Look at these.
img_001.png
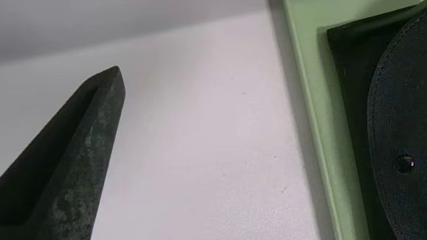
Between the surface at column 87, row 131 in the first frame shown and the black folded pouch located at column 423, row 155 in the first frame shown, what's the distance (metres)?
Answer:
about 0.197 m
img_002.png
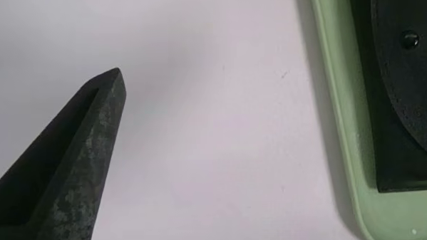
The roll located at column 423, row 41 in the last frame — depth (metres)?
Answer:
about 0.228 m
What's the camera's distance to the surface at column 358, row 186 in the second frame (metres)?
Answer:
about 0.260 m
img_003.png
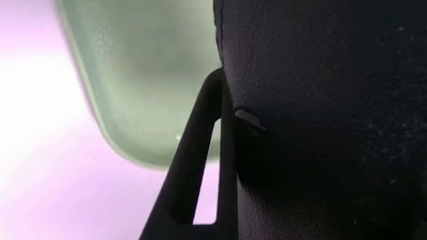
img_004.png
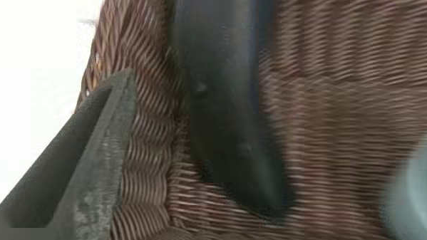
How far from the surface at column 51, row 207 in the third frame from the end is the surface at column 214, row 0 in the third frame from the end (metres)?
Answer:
about 0.201 m
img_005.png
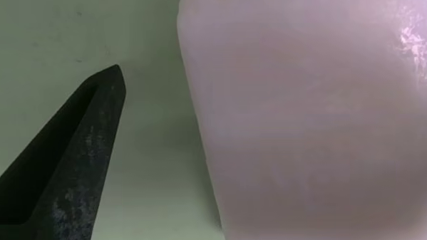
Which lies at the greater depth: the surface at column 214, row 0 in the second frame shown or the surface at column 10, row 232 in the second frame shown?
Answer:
the surface at column 214, row 0 in the second frame shown
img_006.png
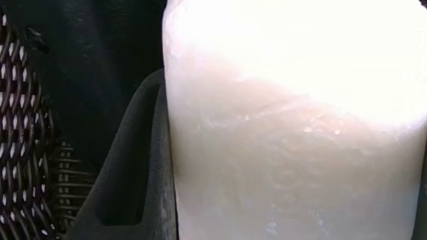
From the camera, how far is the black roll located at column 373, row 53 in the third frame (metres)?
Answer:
about 0.065 m
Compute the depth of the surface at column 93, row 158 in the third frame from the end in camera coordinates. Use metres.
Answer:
about 0.090 m
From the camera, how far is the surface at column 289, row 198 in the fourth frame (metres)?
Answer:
about 0.285 m
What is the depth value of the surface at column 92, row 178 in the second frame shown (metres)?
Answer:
about 0.103 m
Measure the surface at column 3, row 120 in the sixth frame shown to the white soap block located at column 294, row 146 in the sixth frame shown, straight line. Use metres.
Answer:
about 0.149 m
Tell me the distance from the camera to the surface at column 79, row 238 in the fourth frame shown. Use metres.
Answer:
about 0.084 m
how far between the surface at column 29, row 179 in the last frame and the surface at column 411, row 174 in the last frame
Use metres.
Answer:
about 0.173 m
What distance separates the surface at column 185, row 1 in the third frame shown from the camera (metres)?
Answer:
about 0.228 m
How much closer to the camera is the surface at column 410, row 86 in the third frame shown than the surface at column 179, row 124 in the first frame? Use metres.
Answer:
0.207 m
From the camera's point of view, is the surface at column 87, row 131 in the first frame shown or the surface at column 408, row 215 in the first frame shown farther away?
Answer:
the surface at column 408, row 215 in the first frame shown
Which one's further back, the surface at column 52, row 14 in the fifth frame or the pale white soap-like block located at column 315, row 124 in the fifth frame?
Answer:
the surface at column 52, row 14 in the fifth frame
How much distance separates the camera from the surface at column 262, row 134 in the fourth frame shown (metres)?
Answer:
about 0.265 m
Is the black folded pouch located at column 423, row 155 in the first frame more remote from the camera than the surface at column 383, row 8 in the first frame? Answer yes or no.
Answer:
no
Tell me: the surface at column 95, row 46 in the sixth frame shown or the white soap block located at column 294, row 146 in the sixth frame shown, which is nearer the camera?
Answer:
the white soap block located at column 294, row 146 in the sixth frame shown
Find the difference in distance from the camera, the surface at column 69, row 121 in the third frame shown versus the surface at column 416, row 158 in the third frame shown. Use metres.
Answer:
about 0.189 m
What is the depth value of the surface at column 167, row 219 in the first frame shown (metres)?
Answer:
about 0.268 m
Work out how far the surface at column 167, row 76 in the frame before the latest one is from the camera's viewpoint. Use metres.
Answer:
about 0.132 m
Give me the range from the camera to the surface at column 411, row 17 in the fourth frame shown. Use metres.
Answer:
about 0.294 m
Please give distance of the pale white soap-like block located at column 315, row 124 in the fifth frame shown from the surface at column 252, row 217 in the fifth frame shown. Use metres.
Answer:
about 0.029 m
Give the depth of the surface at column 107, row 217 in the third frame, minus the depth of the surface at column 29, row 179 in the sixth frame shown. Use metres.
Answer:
0.061 m
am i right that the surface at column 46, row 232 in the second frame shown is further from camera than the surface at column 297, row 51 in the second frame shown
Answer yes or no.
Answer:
no
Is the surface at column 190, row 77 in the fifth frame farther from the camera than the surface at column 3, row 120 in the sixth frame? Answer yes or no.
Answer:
no
